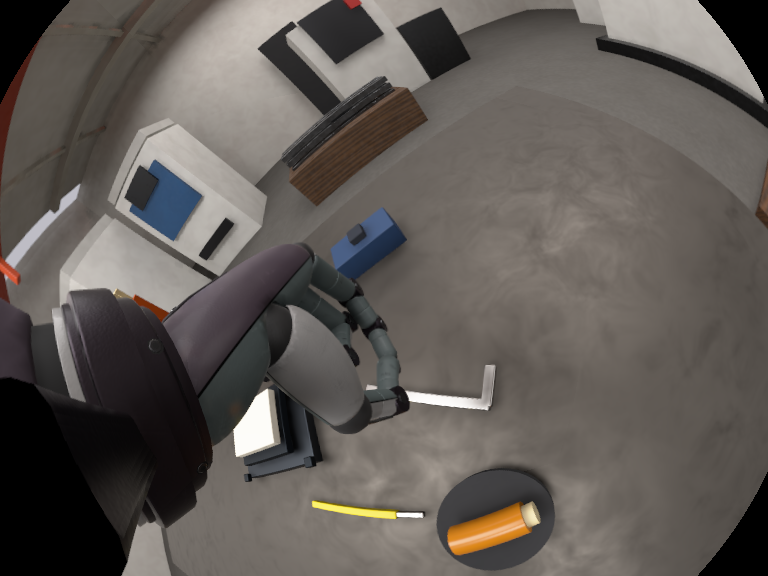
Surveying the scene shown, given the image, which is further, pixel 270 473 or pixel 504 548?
pixel 270 473

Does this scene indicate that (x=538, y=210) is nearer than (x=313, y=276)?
No

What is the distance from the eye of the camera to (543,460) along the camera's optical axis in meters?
0.174

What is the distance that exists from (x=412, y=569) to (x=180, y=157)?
446.0 cm

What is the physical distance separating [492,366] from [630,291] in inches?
7.17

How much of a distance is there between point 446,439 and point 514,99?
688mm

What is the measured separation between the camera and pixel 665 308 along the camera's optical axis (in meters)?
0.153

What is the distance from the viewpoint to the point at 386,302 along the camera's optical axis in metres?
0.379

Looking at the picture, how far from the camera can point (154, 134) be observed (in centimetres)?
224.1

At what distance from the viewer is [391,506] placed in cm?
22.6

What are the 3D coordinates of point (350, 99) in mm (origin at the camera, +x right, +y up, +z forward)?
(-352, 1979, 2174)

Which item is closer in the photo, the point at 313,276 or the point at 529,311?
the point at 313,276

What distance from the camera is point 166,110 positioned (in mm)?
3644

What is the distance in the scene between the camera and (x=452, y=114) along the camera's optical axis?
2.176 meters

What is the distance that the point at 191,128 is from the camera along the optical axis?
4.320 meters

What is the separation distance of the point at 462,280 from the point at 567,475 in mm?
264

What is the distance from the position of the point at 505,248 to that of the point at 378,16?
4196mm

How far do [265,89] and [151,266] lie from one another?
4.805 metres

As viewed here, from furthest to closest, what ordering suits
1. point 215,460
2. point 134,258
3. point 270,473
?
point 134,258, point 215,460, point 270,473

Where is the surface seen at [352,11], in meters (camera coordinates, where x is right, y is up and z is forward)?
(-0.426, 3.740, 1.990)

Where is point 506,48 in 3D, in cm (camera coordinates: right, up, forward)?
(197.7, 386.5, 249.9)

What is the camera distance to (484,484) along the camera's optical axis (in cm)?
18.3

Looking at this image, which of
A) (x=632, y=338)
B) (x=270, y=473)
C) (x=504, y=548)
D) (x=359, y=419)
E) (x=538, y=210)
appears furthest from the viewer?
(x=270, y=473)
